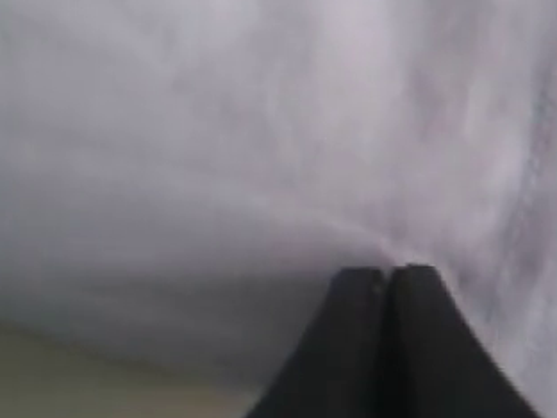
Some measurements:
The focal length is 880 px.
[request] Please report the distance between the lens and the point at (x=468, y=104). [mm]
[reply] The camera is 117 millimeters from the point at (x=468, y=104).
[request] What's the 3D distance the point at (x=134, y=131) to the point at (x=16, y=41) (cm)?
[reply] About 2 centimeters apart.
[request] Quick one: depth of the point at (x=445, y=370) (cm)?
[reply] I'd estimate 9 centimeters.
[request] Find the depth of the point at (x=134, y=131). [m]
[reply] About 0.12 meters from the camera.
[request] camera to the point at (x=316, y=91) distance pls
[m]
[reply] The camera is 0.12 meters from the point at (x=316, y=91).
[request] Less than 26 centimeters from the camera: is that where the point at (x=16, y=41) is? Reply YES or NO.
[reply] YES
